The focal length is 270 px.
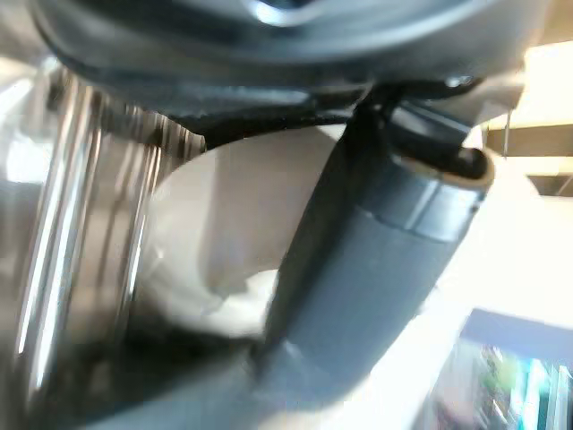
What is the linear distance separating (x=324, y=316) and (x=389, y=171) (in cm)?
3.5

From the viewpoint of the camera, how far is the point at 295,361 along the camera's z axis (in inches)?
2.75

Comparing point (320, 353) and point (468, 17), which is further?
point (320, 353)

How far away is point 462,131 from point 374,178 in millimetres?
21

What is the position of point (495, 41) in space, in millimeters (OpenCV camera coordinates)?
(31, -29, 42)

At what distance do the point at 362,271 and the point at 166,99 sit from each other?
2.14 inches

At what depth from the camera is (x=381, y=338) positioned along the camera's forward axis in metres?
0.06

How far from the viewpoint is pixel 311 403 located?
74 millimetres

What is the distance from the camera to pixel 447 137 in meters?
0.05

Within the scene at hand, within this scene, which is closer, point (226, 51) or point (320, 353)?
point (226, 51)

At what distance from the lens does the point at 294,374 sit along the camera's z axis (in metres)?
0.07

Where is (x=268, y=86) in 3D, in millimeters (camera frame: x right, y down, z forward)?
(-6, -27, 52)

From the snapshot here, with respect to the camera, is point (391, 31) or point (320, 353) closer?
point (391, 31)

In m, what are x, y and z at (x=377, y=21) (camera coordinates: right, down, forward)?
(0.011, -0.030, 0.040)

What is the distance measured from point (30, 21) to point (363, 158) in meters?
0.17

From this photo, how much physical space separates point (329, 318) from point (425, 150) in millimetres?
40

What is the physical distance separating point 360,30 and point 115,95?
0.05m

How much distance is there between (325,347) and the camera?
0.07m

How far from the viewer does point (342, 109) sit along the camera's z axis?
0.06m

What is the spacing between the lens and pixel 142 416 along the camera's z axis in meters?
0.11

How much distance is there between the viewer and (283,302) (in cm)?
6.8
